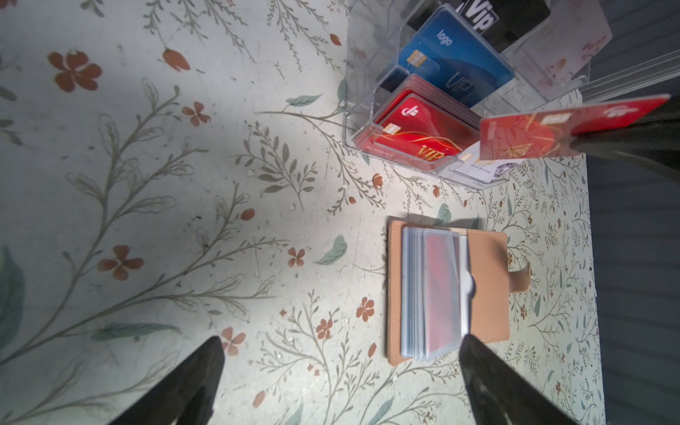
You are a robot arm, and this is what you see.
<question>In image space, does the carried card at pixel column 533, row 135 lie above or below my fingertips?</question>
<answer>above</answer>
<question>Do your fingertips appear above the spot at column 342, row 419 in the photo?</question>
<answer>yes</answer>
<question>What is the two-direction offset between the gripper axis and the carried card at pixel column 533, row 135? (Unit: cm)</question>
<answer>9.3 to the right, 6.8 up</answer>
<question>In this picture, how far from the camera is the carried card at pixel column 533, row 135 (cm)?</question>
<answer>11.2</answer>
